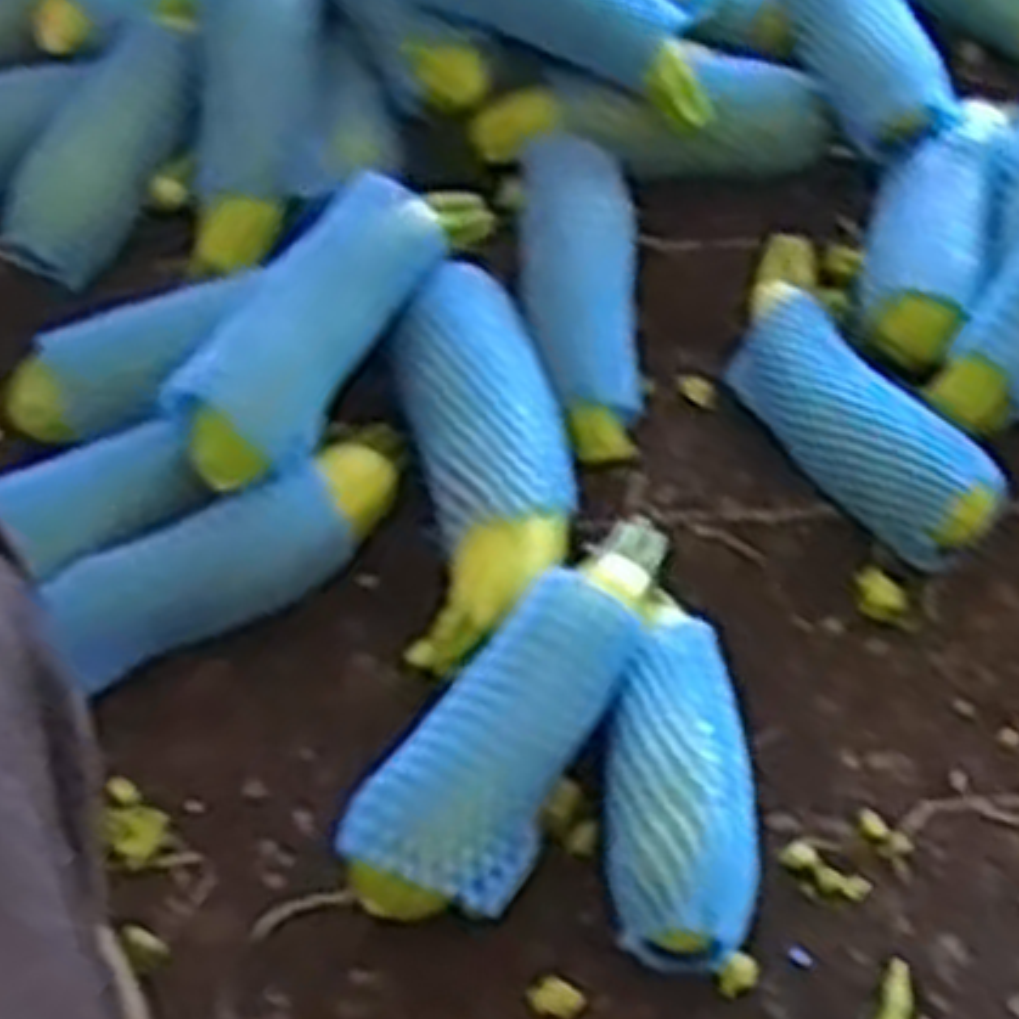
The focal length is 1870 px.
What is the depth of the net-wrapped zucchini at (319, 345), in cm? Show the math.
Edges: (464, 194), (208, 488)
True size ~ 22.1 cm
Apparent size = sqrt((464 - 208)**2 + (488 - 194)**2) = 390 px
Distance = focal length * true size / apparent size = 1870 * 22.1 / 390 = 106.0 cm
